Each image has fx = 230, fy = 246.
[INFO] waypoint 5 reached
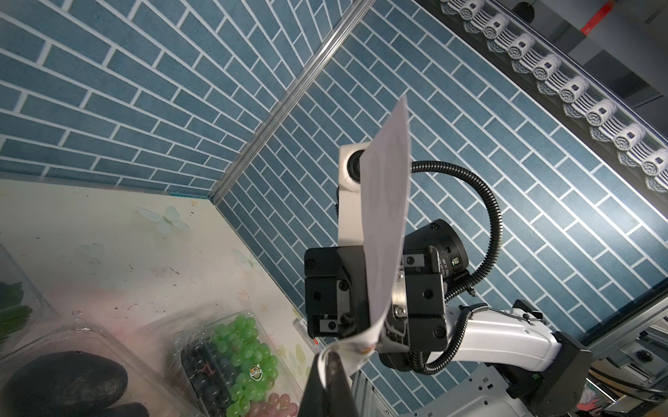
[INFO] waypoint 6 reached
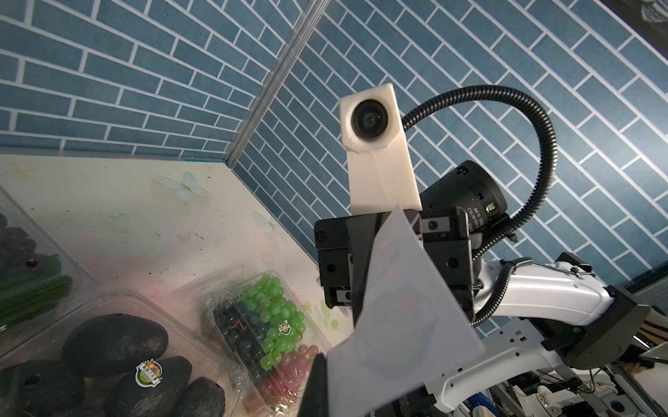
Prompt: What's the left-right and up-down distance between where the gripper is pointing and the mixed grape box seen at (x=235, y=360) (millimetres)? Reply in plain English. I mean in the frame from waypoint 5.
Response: Depth aside, aligning with the mixed grape box seen at (x=235, y=360) needs a move of 136 millimeters to the left and 243 millimeters down.

